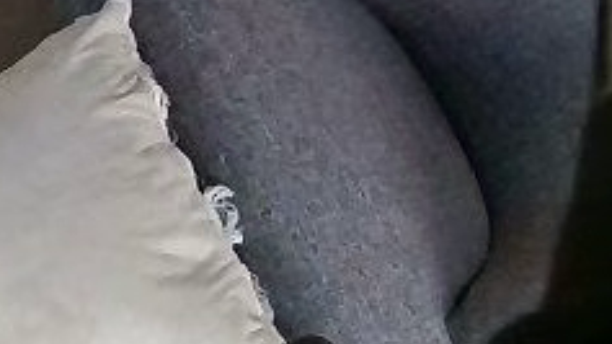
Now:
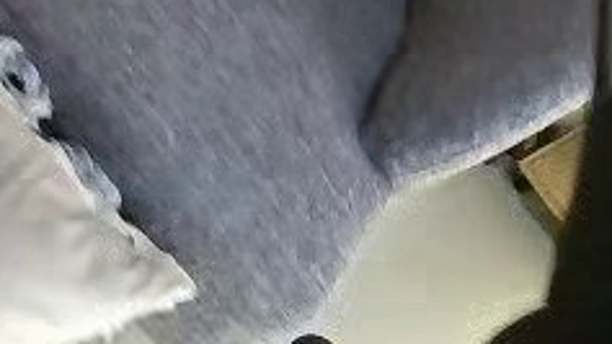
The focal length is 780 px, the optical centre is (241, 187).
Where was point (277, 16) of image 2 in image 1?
[402, 218]
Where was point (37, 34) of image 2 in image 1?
[248, 189]
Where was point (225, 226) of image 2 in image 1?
out of view
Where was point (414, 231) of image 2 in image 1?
out of view
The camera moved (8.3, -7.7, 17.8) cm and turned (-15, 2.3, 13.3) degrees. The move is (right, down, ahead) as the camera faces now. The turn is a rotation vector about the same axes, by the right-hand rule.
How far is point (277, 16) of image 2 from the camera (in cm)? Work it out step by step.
In image 1: (402, 218)
Lens distortion: small
Corrected for the turn = (402, 218) rotated by (15, -2.3, -13.3) degrees = (353, -22)
Parallax in x = 353 - 277 = 76 px
Pixels from centre = 353 - 241 = 112 px
Depth = (focal length * move right - pixels from centre * move ahead) / parallax = (780 * 8.3 - 112 * 17.8) / 76 = (6474 - 1993.6) / 76 = 4480.4 / 76 = 59.0 cm
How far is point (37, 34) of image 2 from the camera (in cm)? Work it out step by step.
In image 1: (248, 189)
Lens distortion: small
Corrected for the turn = (248, 189) rotated by (15, -2.3, -13.3) degrees = (192, -16)
Parallax in x = 192 - 37 = 155 px
Pixels from centre = 192 - 241 = -49 px
Depth = (focal length * move right - pixels from centre * move ahead) / parallax = (780 * 8.3 - (-49) * 17.8) / 155 = (6474 - (-872.2)) / 155 = 7346.2 / 155 = 47.4 cm
